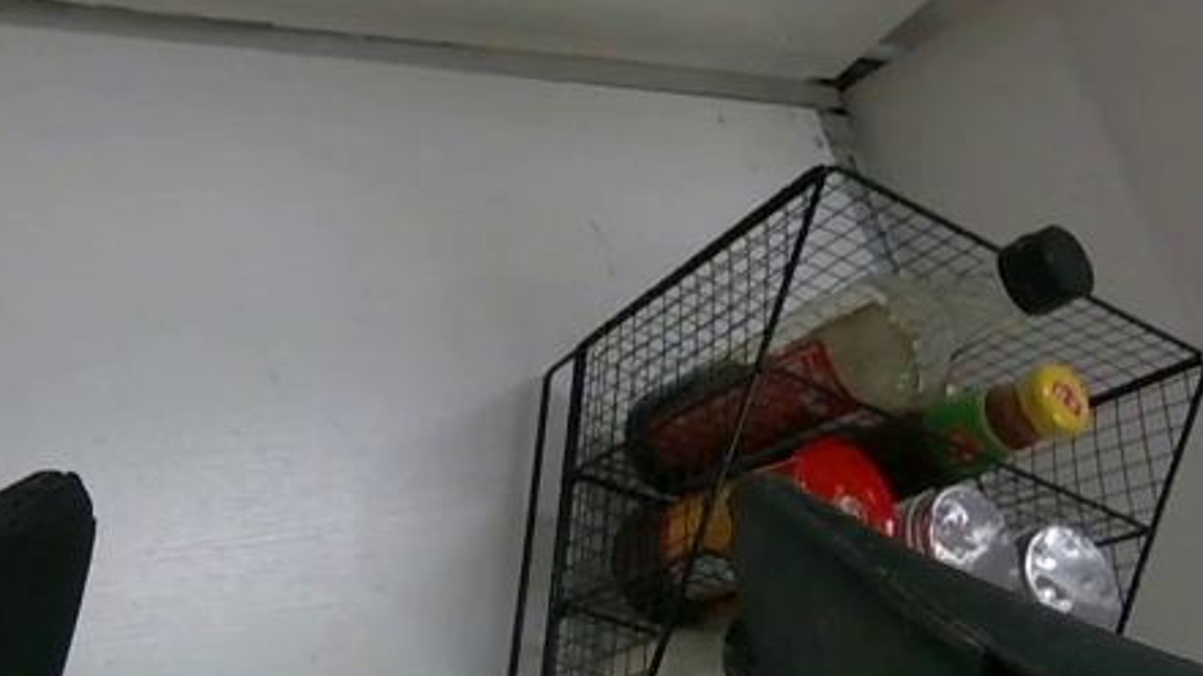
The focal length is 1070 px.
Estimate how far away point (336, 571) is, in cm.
53.2
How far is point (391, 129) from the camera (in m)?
0.66
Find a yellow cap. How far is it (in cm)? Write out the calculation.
Position in the image: (1057, 404)
Edges: (1037, 367), (1070, 433)
Size in pixels = sqrt((1070 - 1037)**2 + (433 - 367)**2) = 74 px
Actual size ~ 3.2 cm
Distance from the camera = focal length * actual size / size in pixels = 1070 * 3.2 / 74 = 46.3 cm
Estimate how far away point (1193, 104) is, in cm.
72.7
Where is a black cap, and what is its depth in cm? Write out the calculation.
Position in the image: (1046, 265)
Edges: (1008, 288), (1081, 251)
Size in pixels = sqrt((1081 - 1008)**2 + (288 - 251)**2) = 82 px
Actual size ~ 3.0 cm
Distance from the camera = focal length * actual size / size in pixels = 1070 * 3.0 / 82 = 39.1 cm
